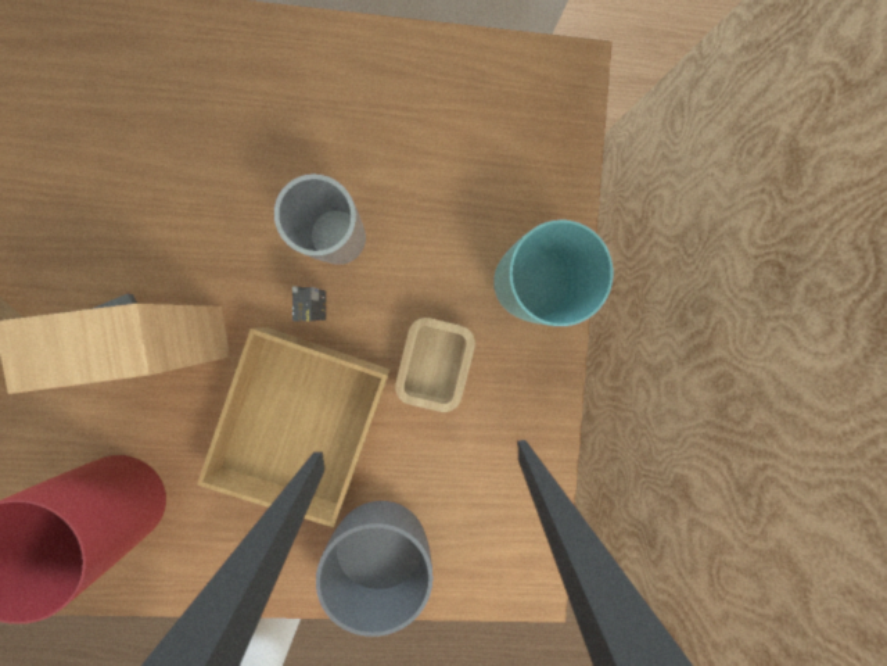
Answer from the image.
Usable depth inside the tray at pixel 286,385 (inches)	1.4 inches
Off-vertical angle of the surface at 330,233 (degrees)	90 deg
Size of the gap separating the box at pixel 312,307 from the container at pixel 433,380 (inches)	3.3 inches
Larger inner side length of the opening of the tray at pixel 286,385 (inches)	5.6 inches
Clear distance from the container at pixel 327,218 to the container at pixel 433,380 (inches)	3.3 inches
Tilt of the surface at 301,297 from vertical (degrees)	90 deg
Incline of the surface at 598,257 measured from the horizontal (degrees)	89 deg
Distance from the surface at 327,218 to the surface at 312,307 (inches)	3.9 inches
